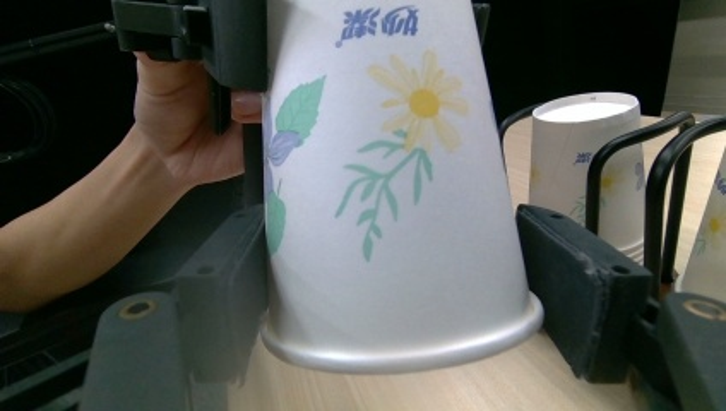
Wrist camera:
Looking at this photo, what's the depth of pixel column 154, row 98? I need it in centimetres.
18.6 centimetres
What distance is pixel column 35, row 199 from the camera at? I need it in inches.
35.2 inches
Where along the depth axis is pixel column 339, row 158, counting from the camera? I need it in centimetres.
6.0 centimetres
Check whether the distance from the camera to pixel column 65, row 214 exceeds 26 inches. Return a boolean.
false
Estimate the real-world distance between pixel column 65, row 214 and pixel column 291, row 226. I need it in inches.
12.1 inches
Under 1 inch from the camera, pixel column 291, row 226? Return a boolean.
false
